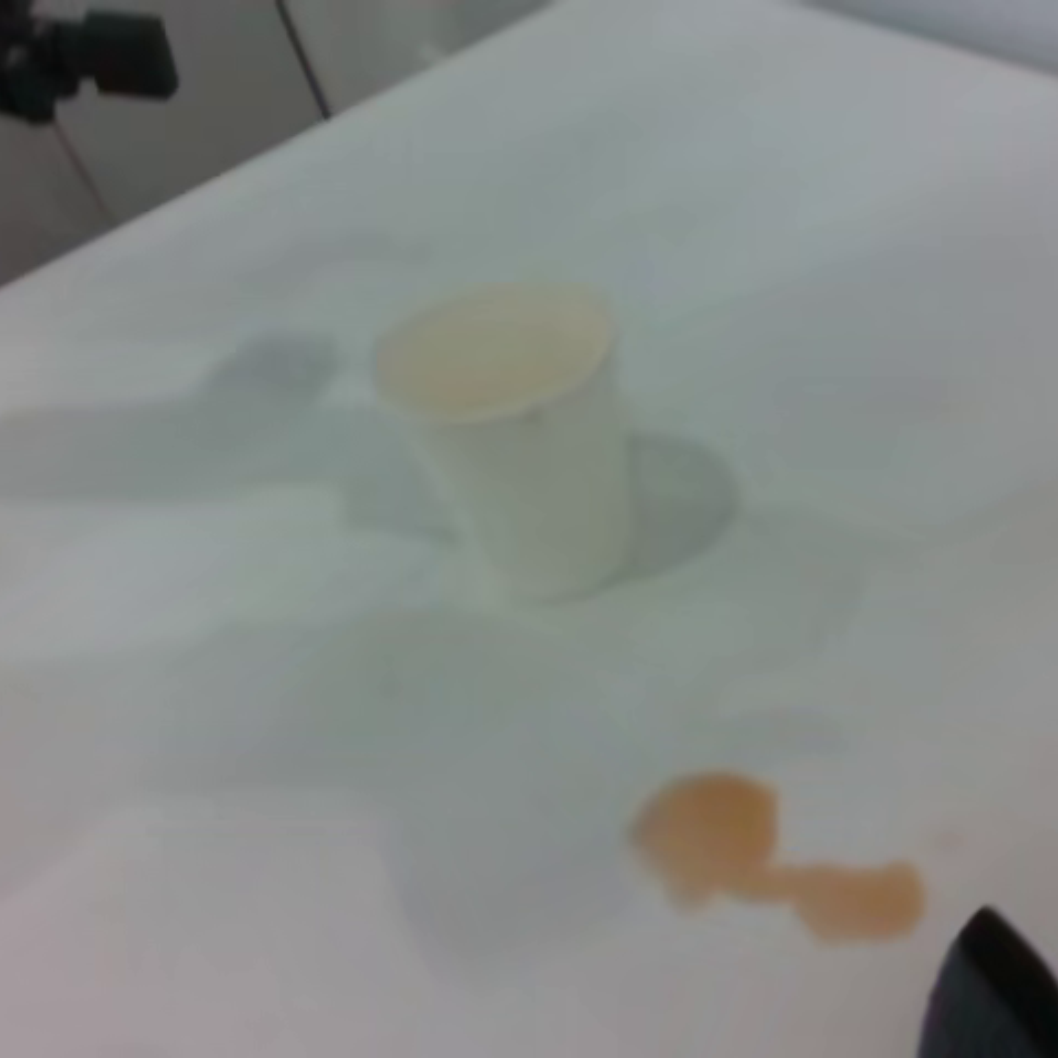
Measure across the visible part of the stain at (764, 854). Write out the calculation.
True size ~ 7.5 cm
Endpoints: (634, 822), (923, 894)
Apparent size = sqrt((923 - 634)**2 + (894 - 822)**2) = 298 px
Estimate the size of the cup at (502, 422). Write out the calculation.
True size ~ 9.8 cm
Endpoints: (487, 288), (523, 597)
Apparent size = sqrt((523 - 487)**2 + (597 - 288)**2) = 311 px
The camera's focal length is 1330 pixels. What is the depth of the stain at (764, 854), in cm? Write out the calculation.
Depth = focal length * true size / apparent size = 1330 * 7.5 / 298 = 33.5 cm
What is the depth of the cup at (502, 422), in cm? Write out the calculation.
Depth = focal length * true size / apparent size = 1330 * 9.8 / 311 = 41.9 cm
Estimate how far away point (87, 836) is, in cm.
40.2
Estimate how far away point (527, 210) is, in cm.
61.8
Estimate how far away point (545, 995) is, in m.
0.32
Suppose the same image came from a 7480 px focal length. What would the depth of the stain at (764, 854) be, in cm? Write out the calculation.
Depth = focal length * true size / apparent size = 7480 * 7.5 / 298 = 188.3 cm
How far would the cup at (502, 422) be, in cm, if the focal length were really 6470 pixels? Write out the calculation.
Depth = focal length * true size / apparent size = 6470 * 9.8 / 311 = 203.9 cm
